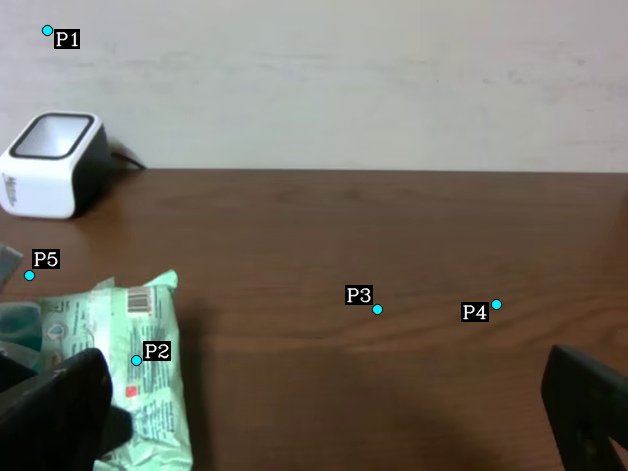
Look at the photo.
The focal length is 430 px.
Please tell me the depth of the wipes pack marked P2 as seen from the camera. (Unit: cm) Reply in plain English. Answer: Estimated at 23.9cm.
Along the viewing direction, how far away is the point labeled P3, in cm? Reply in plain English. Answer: Approximately 36.0cm.
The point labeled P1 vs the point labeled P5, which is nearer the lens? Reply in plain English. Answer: the point labeled P5
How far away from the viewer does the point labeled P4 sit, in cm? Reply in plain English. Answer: Approximately 36.8cm.
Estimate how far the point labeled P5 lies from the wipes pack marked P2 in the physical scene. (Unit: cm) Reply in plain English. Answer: I get 22.1cm.
